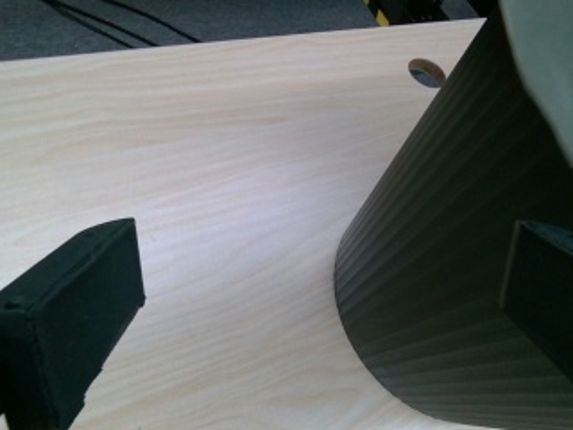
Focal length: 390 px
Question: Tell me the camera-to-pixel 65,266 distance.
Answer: Looks like 67 millimeters.

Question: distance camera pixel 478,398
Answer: 202 millimeters.

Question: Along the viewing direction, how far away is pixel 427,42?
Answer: It's about 502 millimeters away.

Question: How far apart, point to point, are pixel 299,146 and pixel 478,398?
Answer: Approximately 250 millimeters.

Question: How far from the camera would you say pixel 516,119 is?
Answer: About 127 millimeters.

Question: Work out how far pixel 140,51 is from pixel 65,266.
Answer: It comes to 375 millimeters.

